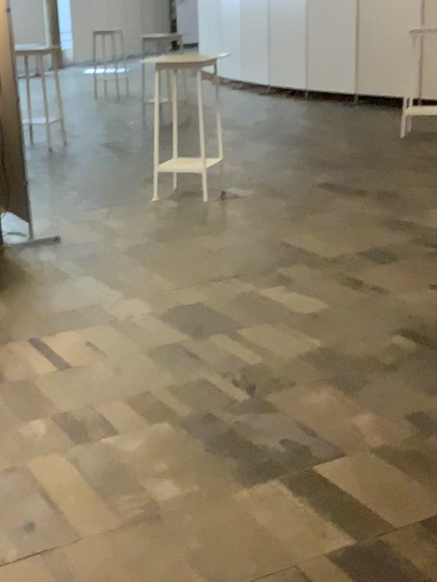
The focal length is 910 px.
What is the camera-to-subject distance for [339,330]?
461cm

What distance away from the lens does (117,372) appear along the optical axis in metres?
4.18

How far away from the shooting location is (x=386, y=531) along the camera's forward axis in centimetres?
294

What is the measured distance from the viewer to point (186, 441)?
3542 millimetres

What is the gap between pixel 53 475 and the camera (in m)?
3.30

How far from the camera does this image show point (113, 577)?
8.92 feet

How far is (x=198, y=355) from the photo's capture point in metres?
4.35

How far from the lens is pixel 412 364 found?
4.19 meters
